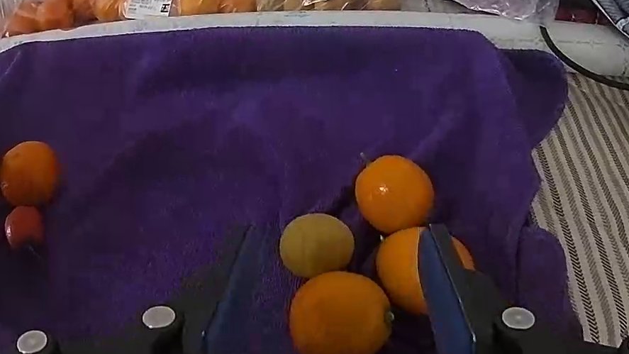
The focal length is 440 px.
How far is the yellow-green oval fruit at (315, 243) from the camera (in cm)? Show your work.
True size: about 2.8 cm
Endpoints: (280, 254), (351, 234)
Apparent size = sqrt((351 - 280)^2 + (254 - 234)^2) = 74 px
Depth = focal length * true size / apparent size = 440 * 2.8 / 74 = 16.6 cm
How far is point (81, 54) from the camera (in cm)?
26.6
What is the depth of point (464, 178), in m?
0.190
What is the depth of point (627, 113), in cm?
23.5
